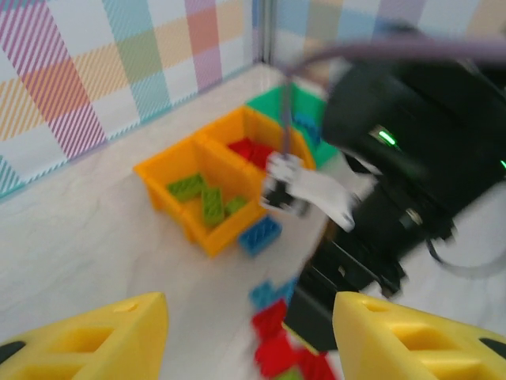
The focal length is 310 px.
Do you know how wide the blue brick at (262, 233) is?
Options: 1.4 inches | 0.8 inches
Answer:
1.4 inches
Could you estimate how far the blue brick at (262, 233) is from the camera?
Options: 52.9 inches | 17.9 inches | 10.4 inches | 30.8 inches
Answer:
17.9 inches
